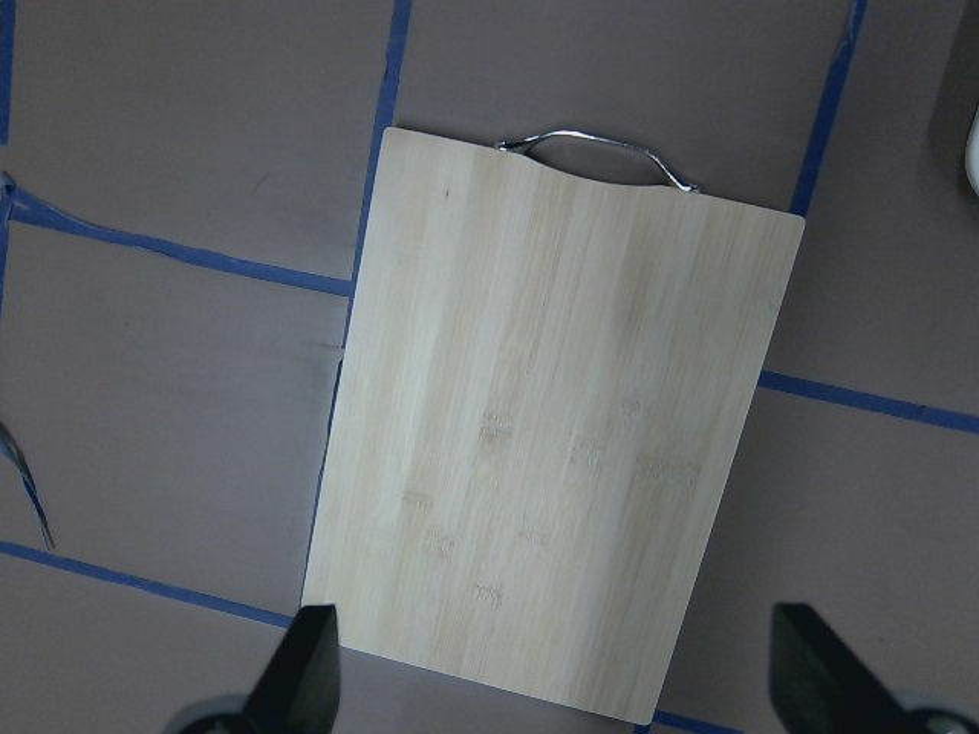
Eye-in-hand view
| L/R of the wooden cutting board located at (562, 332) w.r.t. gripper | right |
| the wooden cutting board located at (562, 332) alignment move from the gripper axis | right by 0.026 m, then up by 0.050 m |
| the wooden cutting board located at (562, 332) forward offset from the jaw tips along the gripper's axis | 0.264 m |
